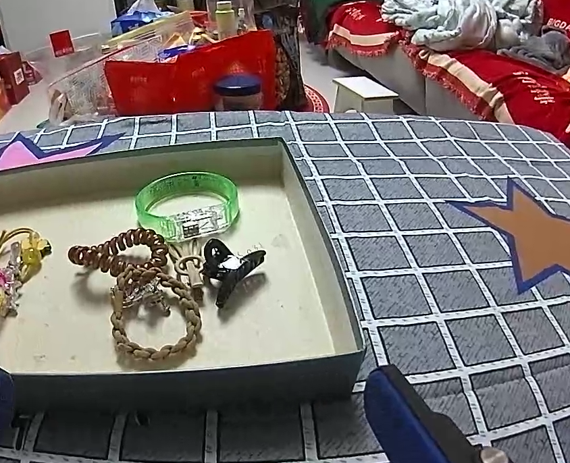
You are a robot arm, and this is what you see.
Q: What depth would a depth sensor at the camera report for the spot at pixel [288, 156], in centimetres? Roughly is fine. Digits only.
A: 31
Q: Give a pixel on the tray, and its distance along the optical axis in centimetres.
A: [103, 388], 15cm
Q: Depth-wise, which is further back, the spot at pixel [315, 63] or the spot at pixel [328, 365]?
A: spot at pixel [315, 63]
